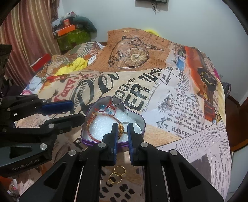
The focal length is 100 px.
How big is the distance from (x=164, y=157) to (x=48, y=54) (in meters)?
1.361

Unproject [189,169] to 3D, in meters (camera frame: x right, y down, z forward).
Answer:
(0.049, 0.047, 0.042)

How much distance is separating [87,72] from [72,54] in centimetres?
67.6

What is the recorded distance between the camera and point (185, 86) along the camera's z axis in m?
0.270

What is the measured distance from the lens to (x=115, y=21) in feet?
3.359

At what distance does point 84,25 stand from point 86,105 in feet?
5.094

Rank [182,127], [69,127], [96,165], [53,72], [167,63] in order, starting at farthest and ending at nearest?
[53,72] → [167,63] → [182,127] → [69,127] → [96,165]

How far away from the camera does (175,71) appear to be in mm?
297

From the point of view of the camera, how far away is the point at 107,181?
10.5 centimetres

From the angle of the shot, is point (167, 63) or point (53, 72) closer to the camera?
point (167, 63)

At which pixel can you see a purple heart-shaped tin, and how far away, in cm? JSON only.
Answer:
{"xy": [143, 124], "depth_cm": 14.6}

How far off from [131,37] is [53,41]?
1.579 m

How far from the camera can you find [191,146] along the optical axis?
13.4cm

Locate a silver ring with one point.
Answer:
[117,99]

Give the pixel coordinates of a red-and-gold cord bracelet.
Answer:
[93, 121]

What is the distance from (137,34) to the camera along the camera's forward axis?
18.06 inches

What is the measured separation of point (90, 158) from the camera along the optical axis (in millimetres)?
61

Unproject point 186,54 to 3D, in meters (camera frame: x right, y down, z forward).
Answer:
(0.422, -0.307, 0.452)

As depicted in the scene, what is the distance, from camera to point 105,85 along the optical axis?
26.7cm

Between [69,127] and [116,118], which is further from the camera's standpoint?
[116,118]
